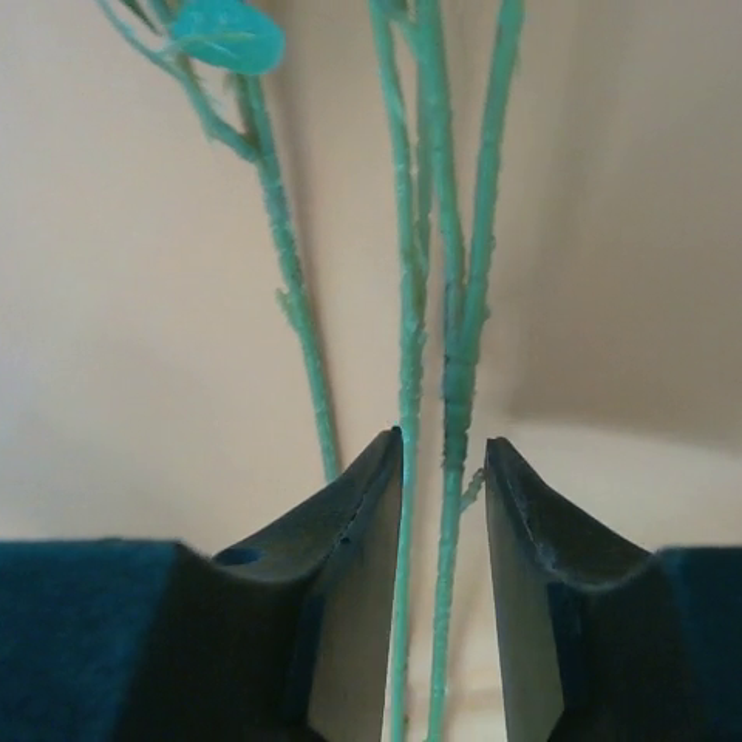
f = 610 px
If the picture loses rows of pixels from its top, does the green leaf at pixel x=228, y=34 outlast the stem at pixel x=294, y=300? No
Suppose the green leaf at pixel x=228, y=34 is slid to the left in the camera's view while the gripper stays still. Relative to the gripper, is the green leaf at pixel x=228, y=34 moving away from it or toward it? Away from it
